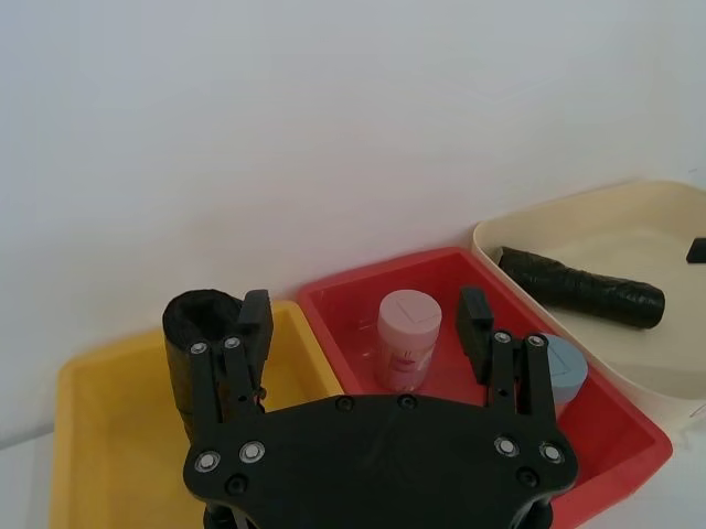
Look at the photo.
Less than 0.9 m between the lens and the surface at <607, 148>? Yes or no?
Yes.
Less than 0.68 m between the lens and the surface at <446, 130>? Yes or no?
Yes.
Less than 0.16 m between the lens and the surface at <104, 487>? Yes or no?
No.
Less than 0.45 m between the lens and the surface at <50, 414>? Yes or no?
Yes.
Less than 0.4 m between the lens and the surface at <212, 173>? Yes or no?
Yes.
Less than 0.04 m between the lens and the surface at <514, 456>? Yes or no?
No.
